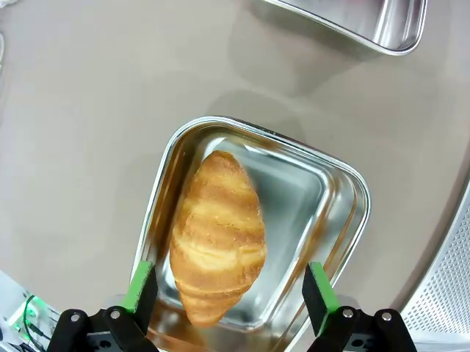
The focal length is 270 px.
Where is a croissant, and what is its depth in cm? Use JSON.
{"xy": [218, 235], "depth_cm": 16.7}
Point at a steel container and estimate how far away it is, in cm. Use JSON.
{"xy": [345, 191], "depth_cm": 18.0}
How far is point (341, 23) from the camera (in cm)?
16.6
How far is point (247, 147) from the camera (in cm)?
19.2
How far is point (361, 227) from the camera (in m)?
0.145
